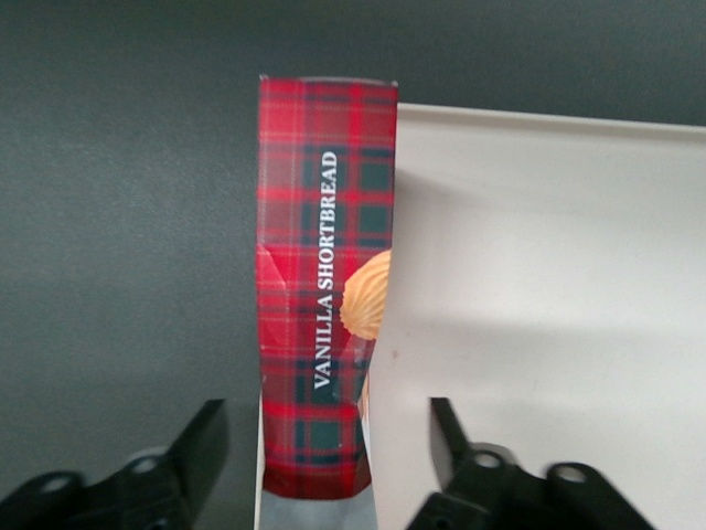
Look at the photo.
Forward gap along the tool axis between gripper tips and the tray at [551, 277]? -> 74 mm.
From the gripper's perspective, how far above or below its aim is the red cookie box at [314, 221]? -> 72 mm up.
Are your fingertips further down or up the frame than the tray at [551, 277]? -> Down.
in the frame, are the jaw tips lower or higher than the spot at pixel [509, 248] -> Lower.
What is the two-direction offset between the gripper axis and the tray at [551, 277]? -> 118 mm right, 37 mm up.
